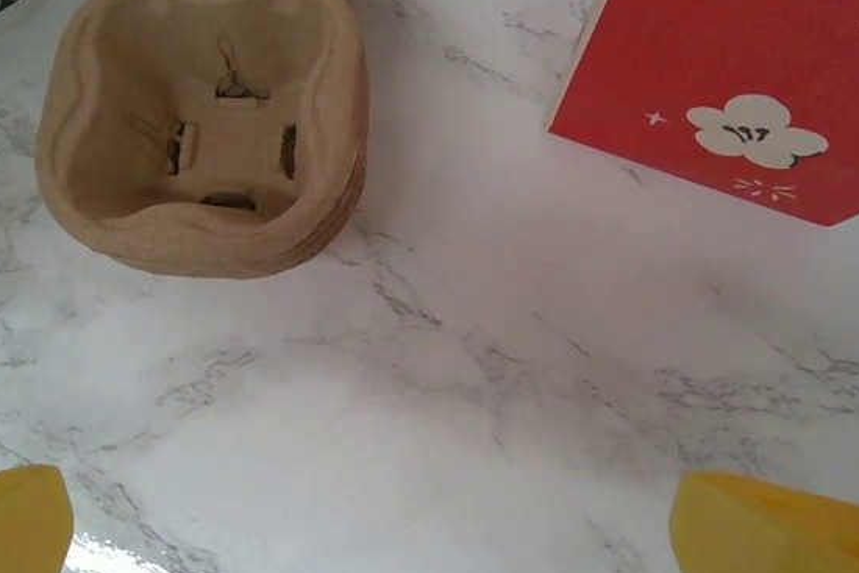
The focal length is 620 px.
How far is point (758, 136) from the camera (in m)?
0.185
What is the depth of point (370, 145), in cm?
25.1
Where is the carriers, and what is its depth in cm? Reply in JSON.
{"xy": [211, 133], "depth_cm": 23.6}
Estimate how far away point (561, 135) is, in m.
0.240
